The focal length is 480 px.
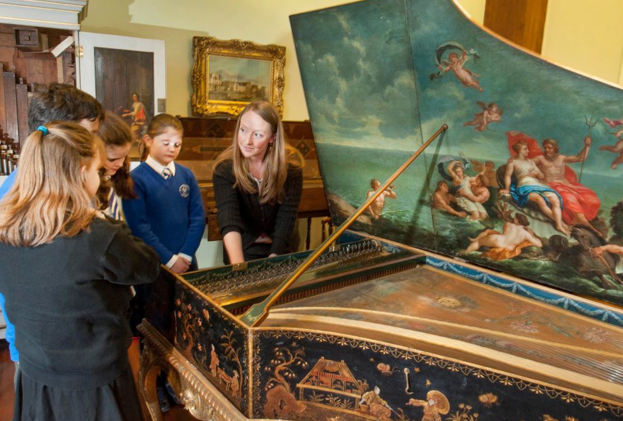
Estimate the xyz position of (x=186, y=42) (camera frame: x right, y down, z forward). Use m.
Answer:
(-1.11, -1.49, 4.26)

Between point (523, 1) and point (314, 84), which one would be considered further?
point (523, 1)

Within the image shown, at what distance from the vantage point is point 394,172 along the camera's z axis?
218cm

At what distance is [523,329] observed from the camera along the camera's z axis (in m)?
1.59

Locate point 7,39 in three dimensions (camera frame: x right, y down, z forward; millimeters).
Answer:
(-2003, -1130, 3168)

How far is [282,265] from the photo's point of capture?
2.02 metres

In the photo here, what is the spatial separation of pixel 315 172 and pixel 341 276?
103 inches

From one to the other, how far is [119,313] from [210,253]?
315 centimetres

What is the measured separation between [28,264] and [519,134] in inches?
63.7

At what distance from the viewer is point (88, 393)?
1547 mm

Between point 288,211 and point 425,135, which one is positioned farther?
point 288,211

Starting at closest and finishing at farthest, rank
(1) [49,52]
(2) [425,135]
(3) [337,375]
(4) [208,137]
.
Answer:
(3) [337,375], (2) [425,135], (1) [49,52], (4) [208,137]

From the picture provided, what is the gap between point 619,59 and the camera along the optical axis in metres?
3.56

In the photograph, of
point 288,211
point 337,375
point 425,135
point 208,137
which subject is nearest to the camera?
point 337,375

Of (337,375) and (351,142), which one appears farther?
(351,142)

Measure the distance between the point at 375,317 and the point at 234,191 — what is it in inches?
39.5

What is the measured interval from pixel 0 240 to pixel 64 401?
559 mm

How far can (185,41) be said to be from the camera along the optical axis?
4.25m

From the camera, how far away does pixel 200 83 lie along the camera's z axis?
4.29 metres

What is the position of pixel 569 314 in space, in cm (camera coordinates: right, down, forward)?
(94, 38, 174)

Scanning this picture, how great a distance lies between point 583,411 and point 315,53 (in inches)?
65.2

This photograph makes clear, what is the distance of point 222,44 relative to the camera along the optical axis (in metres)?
4.33

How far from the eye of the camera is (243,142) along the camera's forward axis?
86.7 inches
